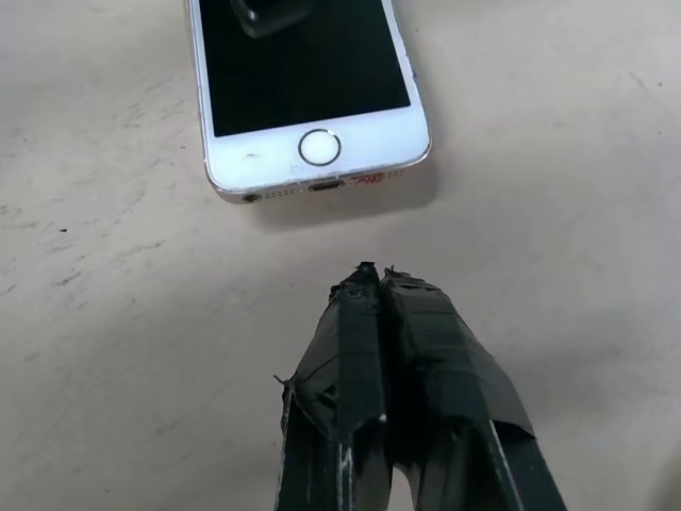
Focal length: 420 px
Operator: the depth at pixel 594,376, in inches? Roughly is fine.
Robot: 4 in
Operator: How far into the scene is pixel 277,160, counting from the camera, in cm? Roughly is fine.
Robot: 11 cm
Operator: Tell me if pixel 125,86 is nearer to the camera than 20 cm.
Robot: yes
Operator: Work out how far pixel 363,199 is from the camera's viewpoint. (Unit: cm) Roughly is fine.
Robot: 12 cm
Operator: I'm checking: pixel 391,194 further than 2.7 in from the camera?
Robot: yes
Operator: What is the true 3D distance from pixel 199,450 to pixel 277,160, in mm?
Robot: 75 mm
